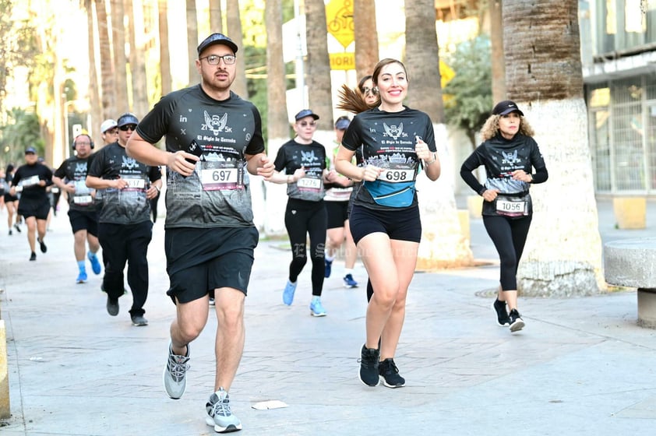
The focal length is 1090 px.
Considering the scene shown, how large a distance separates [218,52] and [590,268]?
246 inches

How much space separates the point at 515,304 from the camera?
360 inches

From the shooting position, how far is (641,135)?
3419 cm

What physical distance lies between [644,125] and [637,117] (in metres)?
0.49

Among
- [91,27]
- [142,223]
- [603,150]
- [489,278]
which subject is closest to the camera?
[142,223]

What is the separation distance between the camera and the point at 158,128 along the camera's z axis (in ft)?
20.6

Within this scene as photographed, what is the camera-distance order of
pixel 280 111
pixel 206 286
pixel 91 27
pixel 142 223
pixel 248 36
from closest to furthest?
pixel 206 286, pixel 142 223, pixel 280 111, pixel 91 27, pixel 248 36

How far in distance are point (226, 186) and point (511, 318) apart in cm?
357

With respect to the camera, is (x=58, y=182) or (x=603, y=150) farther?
(x=603, y=150)

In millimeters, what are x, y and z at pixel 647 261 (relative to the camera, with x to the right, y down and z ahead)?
(2536, 350, 8672)

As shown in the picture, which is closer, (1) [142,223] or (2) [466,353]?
(2) [466,353]

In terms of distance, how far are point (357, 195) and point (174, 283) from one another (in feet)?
5.40

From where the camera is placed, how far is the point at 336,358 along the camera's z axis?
832 centimetres

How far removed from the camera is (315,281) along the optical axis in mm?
11070

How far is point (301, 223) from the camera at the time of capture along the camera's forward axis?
11.3m

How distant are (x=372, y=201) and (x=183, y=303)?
5.18 ft

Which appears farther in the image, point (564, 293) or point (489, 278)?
point (489, 278)

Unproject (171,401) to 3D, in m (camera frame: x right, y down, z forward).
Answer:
(-0.99, 1.16, 6.91)

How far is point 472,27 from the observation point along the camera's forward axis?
1869 inches

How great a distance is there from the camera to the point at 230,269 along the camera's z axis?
6.17 m

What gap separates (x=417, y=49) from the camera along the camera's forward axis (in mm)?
15633

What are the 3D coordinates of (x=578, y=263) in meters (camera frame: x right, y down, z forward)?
(2.58, 0.47, 11.26)

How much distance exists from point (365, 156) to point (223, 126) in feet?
4.19
